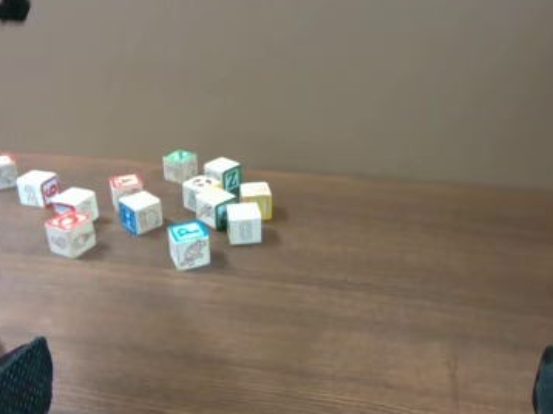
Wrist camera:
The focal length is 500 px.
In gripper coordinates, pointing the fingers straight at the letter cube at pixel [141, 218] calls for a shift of 14.9 cm to the left and 15.8 cm down.
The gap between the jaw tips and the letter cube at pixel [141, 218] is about 41.4 cm.
